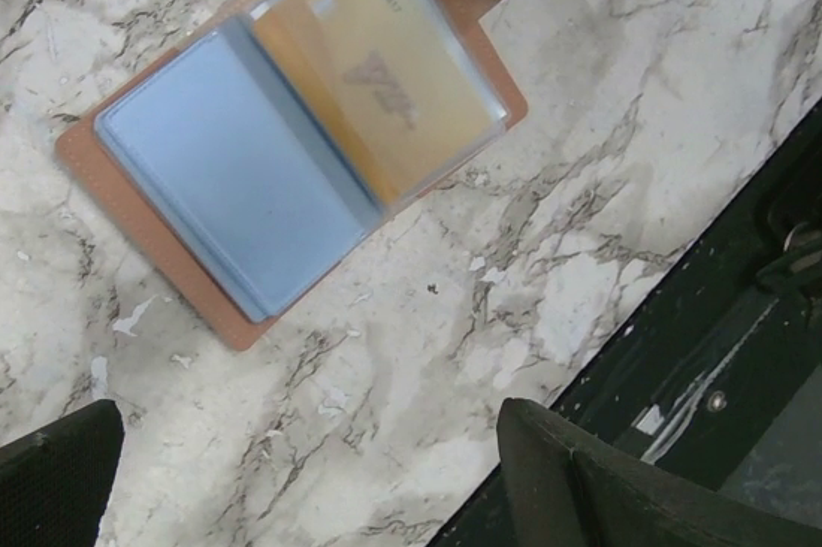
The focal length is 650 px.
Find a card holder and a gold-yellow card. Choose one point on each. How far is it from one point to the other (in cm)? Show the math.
Card holder: at (217, 257), depth ~ 24.5 cm
Gold-yellow card: at (350, 29), depth ~ 24.1 cm
Difference across the image ~ 9.9 cm
Depth difference = 24.5 - 24.1 = 0.4 cm
Straight-line distance = sqrt(difference across the image**2 + depth difference**2) = sqrt(9.9**2 + 0.4**2) = 9.9 cm
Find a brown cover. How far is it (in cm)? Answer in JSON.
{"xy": [90, 163], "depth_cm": 23.1}
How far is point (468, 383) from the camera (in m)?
0.308
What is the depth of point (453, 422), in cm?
30.9
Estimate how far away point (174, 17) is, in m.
0.239
